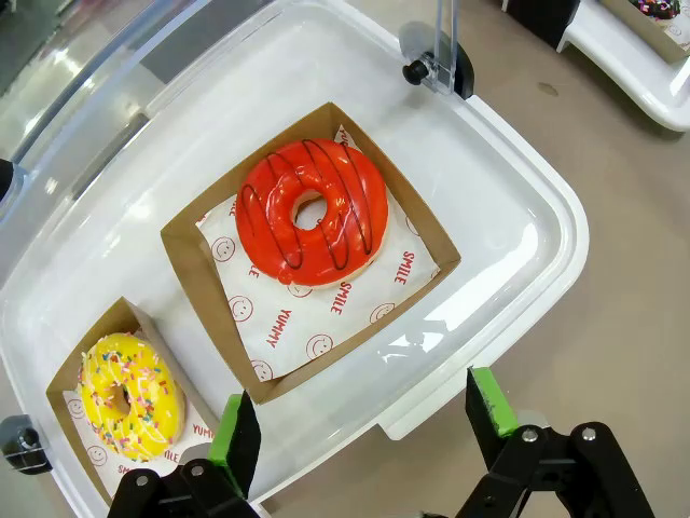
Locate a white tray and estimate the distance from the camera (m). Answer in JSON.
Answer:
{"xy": [539, 206], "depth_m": 0.220}

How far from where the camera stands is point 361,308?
9.46 inches

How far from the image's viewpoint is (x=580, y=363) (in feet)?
0.72

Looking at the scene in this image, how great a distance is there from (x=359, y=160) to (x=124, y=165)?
20.8 centimetres

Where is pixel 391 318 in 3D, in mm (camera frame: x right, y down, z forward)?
(27, 31, 220)

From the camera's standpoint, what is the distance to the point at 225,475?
0.10 meters

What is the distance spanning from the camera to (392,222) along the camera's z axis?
0.24 meters

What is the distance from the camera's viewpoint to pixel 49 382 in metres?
0.28

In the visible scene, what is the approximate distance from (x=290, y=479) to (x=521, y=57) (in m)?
0.34

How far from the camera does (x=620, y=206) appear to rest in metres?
0.23

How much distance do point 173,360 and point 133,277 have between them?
77mm

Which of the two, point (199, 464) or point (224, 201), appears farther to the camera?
point (224, 201)

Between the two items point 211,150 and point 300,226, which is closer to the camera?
point 300,226

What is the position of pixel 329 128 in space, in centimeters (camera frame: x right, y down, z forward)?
(-1.0, -8.9, 24.4)

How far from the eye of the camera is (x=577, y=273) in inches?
8.01

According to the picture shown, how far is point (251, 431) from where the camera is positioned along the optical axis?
0.13 metres

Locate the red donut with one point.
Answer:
(311, 212)

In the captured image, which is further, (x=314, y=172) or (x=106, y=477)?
(x=106, y=477)

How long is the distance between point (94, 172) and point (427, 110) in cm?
27.4

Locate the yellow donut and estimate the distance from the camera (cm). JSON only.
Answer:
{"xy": [133, 396], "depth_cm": 22.2}
